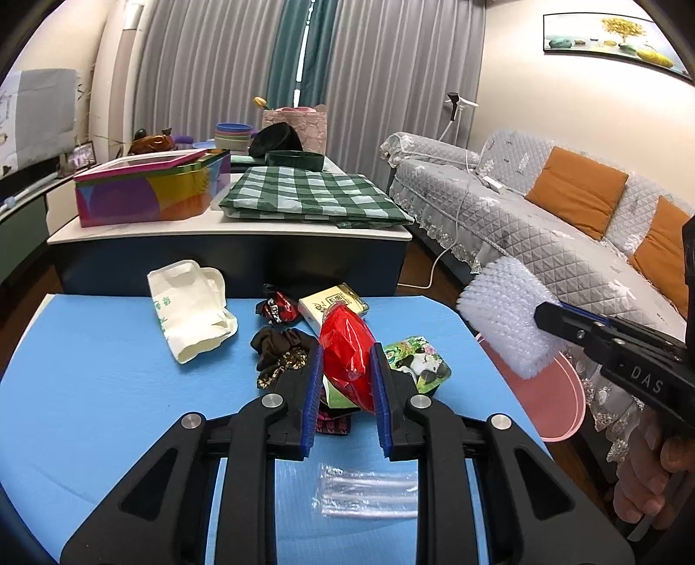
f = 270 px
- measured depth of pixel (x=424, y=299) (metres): 0.414
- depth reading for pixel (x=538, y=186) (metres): 1.074
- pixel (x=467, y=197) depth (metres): 0.949
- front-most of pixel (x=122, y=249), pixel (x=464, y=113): pixel (x=122, y=249)
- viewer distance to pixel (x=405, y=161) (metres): 1.497
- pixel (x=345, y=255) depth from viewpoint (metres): 0.351
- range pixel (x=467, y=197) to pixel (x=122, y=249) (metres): 1.077
